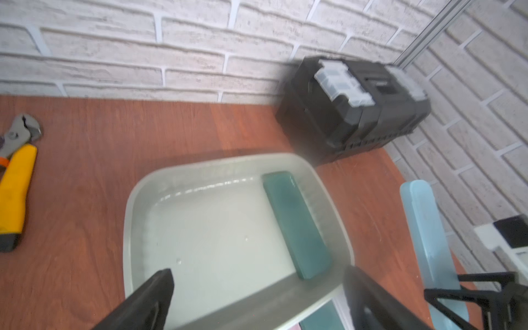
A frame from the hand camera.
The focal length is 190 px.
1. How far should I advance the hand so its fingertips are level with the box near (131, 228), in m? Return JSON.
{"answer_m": 0.125}
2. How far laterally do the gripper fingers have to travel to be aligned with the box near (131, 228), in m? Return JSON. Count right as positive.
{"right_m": -0.173}
